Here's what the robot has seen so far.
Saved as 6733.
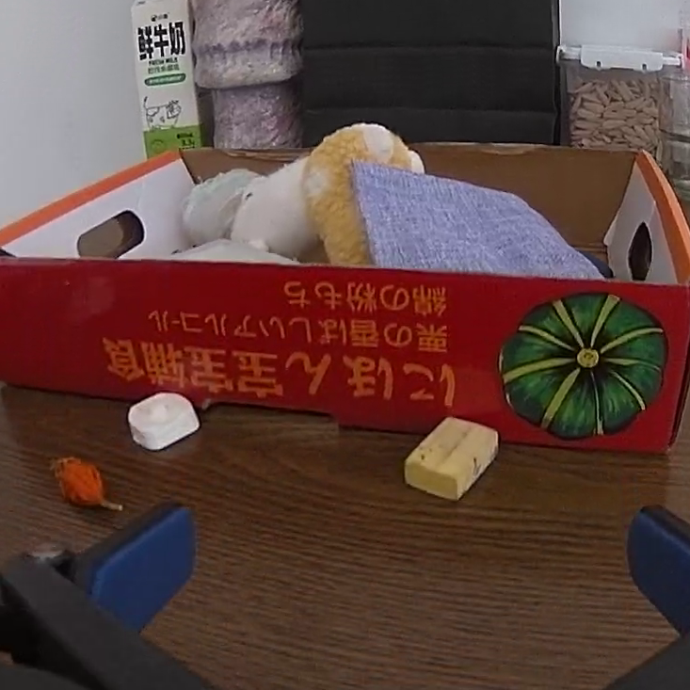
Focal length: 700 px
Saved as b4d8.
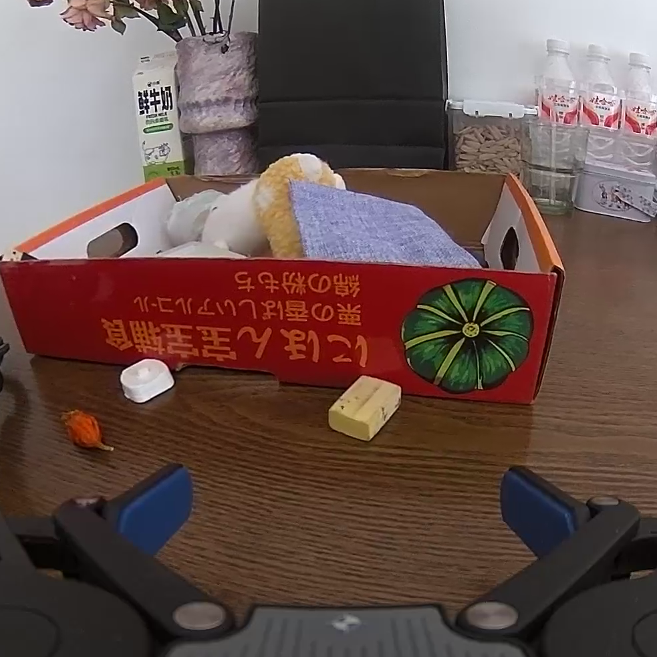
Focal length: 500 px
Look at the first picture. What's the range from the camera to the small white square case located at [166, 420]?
0.272 metres.
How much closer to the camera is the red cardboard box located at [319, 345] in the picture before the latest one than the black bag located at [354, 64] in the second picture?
0.303 metres.
